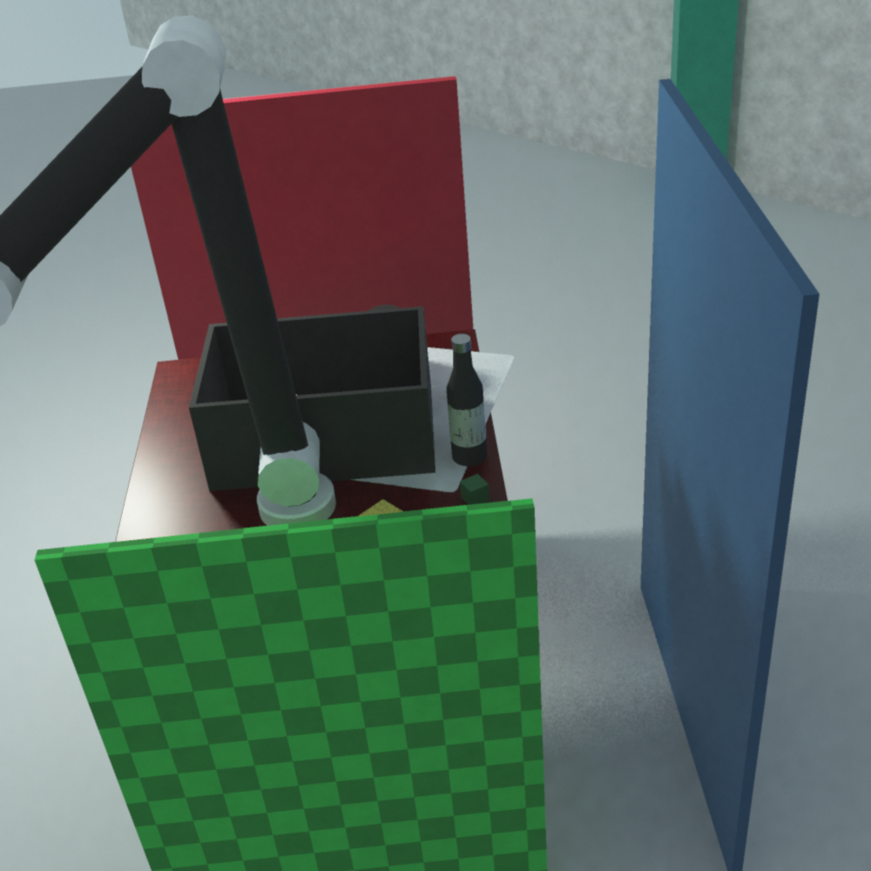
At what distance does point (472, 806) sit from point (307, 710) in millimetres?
352

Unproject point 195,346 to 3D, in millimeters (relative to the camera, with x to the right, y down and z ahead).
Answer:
(-523, -195, 2533)

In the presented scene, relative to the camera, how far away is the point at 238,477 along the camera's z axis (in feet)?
6.325

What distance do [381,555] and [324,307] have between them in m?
1.065

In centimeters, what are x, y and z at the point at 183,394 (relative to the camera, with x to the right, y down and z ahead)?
(-47.5, -7.6, 218.8)

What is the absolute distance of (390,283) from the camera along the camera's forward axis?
2.476 metres

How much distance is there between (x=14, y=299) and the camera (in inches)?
55.87

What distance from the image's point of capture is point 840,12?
12.708ft

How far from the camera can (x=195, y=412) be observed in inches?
72.77

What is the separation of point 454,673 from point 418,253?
1.050m

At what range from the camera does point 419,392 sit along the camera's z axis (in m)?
1.839

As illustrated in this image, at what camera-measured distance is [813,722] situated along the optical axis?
94.69 inches

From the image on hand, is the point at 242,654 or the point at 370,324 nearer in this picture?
the point at 242,654

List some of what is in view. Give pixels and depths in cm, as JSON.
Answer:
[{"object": "block", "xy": [475, 490], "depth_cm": 183.9}]

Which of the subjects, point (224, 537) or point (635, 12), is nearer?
point (224, 537)

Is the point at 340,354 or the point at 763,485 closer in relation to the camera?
the point at 763,485

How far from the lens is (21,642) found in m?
2.774

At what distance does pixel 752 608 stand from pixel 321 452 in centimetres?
72.4
